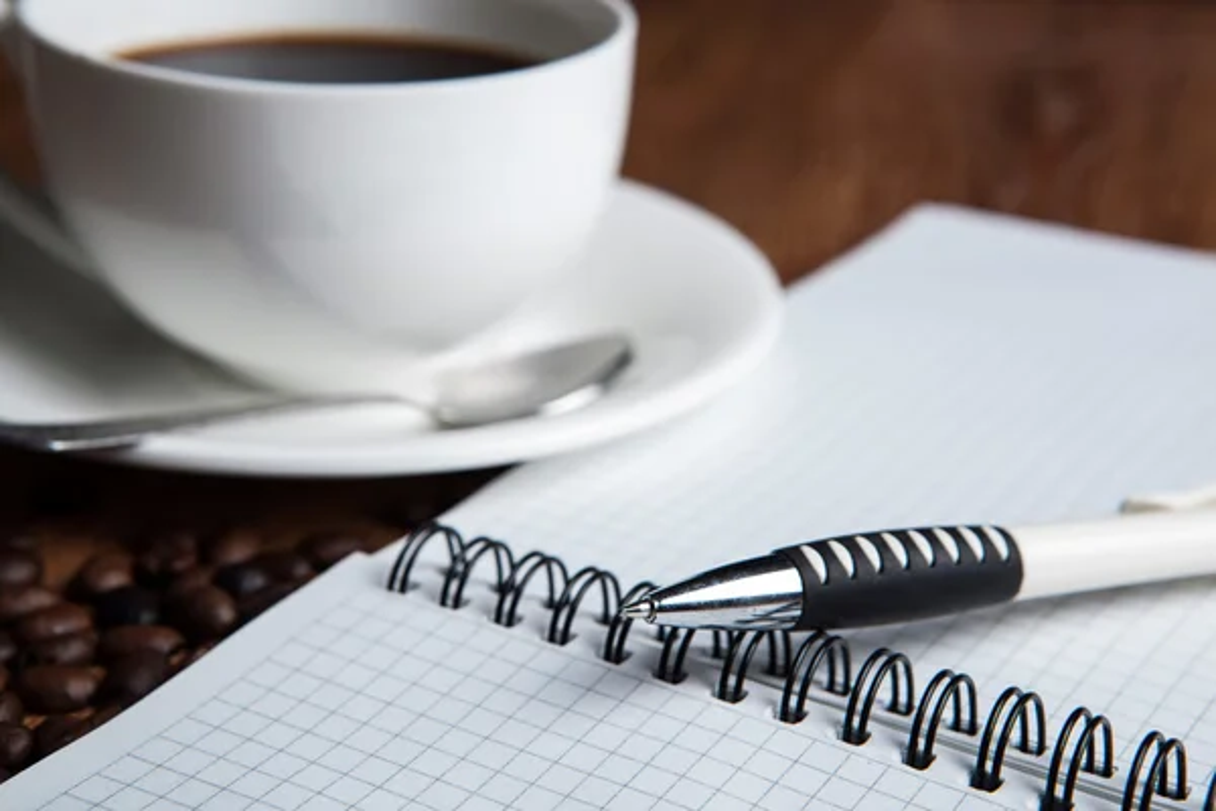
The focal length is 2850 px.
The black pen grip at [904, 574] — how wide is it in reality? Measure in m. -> about 0.013 metres
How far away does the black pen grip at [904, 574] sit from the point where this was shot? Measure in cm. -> about 39.6 centimetres
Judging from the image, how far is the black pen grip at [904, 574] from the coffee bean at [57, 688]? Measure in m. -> about 0.121 metres
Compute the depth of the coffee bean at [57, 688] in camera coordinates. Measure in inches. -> about 15.9 inches
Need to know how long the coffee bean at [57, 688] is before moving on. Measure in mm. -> about 12 millimetres
